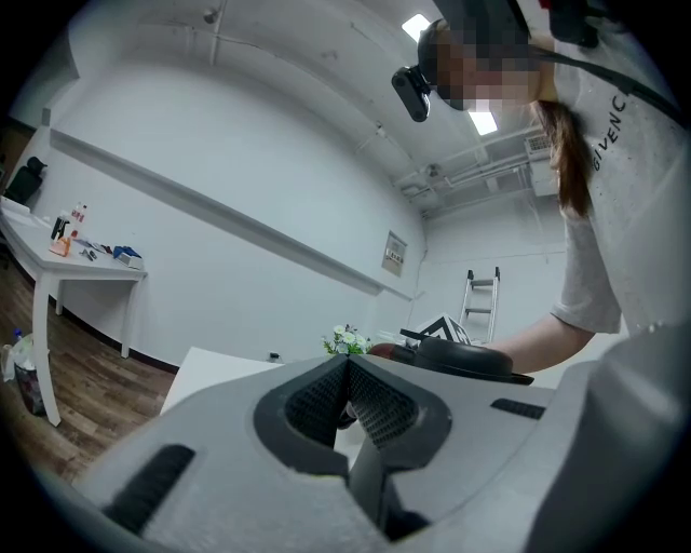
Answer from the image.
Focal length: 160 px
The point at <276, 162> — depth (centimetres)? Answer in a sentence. The camera sees the point at <276, 162> at a depth of 132 cm.
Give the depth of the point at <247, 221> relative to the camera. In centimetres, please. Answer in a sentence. The point at <247, 221> lies at roughly 127 cm from the camera.
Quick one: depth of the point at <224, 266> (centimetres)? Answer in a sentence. As far as I can tell, the point at <224, 266> is 117 cm from the camera.
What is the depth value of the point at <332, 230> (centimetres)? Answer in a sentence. The point at <332, 230> appears at a camera distance of 169 cm.
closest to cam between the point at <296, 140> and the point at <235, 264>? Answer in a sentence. Between the point at <296, 140> and the point at <235, 264>, the lens is nearest to the point at <235, 264>.
